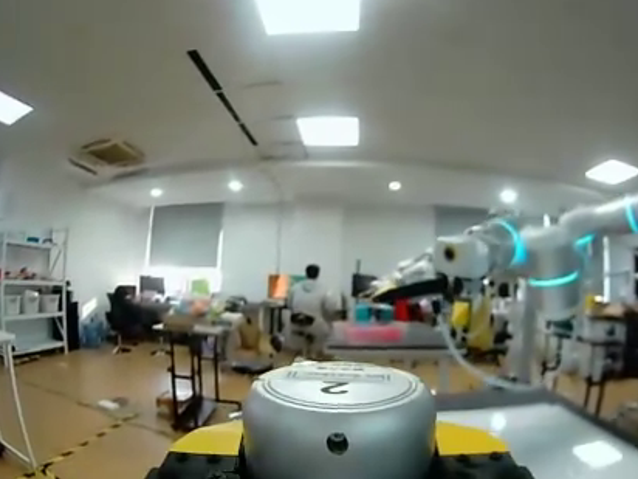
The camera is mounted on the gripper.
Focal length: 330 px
range delta the point at (490, 148) minus the point at (284, 45): 1.3 metres
depth order the point at (302, 310) vs the point at (223, 349) - farther: The point at (302, 310)
the point at (377, 0) ↔ the point at (284, 45) distance: 0.7 metres
Distance (the point at (106, 152), the point at (490, 148)): 4.6 metres
nearest pick (the point at (519, 348), the point at (377, 0)): The point at (377, 0)
distance camera to the point at (106, 152): 3.4 metres
dist the point at (302, 310) to the point at (223, 349): 1.3 metres
